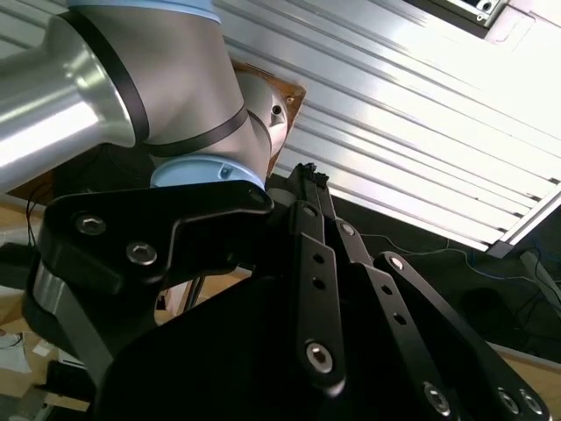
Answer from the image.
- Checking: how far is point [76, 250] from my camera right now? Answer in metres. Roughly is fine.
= 0.07
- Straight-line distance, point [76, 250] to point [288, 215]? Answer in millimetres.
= 68
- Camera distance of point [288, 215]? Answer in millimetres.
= 121
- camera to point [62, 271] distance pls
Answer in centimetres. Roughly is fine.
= 7
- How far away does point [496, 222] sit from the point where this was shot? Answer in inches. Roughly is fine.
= 25
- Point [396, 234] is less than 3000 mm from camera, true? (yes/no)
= yes
